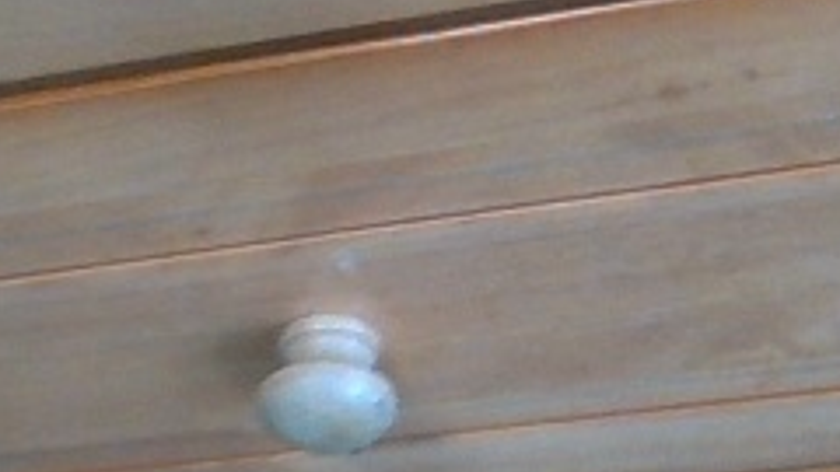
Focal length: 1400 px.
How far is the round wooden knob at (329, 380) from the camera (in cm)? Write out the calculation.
Actual size ≈ 2.4 cm
Endpoints: (329, 316), (329, 452)
Size in the image = 452 - 316 = 136 px
Distance = focal length × actual size / size in the image = 1400 × 2.4 / 136 = 24.7 cm
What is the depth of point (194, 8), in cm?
18.6
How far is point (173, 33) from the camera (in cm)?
19.0
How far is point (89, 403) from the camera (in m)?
0.269
